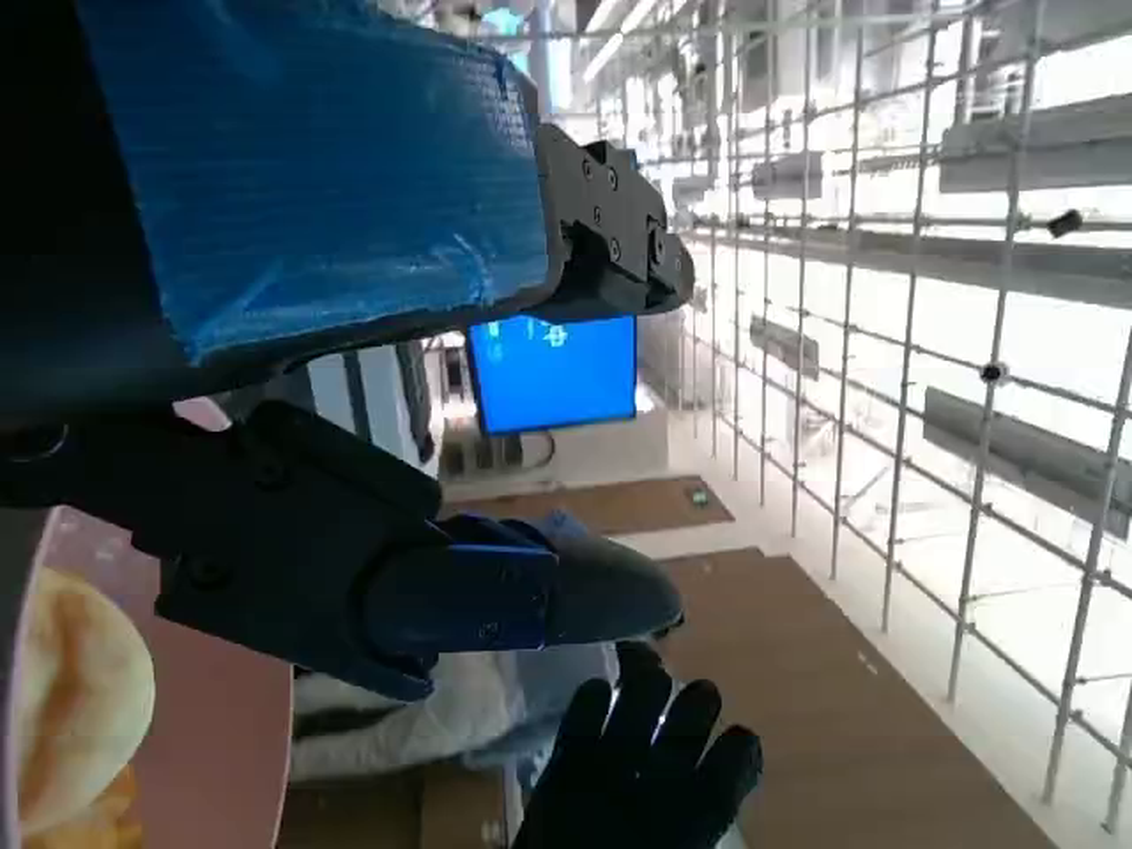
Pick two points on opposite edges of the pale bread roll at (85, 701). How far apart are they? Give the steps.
Actual span: about 6.1 cm
Edges: (73, 815), (97, 590)
Span in the image = sqrt((97 - 73)^2 + (815 - 590)^2) = 226 px
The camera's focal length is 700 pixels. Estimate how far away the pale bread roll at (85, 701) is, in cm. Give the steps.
Distance = focal length * actual span / span in the image = 700 * 6.1 / 226 = 18.9 cm
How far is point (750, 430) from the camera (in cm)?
499.9
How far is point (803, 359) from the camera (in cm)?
421.9
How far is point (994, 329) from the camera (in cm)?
267.1
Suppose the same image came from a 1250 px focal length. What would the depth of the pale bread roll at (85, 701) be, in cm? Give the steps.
Distance = focal length * actual span / span in the image = 1250 * 6.1 / 226 = 33.7 cm
